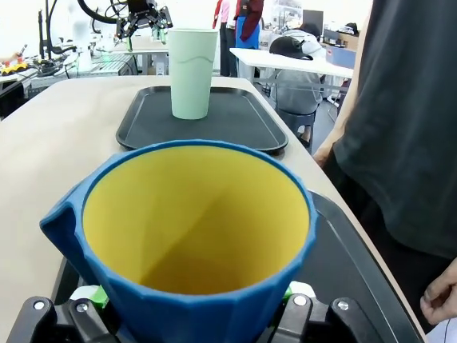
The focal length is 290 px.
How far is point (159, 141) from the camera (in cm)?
43.4
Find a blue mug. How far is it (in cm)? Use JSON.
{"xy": [194, 233], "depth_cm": 14.1}
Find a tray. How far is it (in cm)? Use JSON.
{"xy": [238, 119], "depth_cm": 53.1}
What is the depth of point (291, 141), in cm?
46.1
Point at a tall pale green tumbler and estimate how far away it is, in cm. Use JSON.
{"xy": [192, 47], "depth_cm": 44.0}
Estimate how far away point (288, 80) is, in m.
1.861
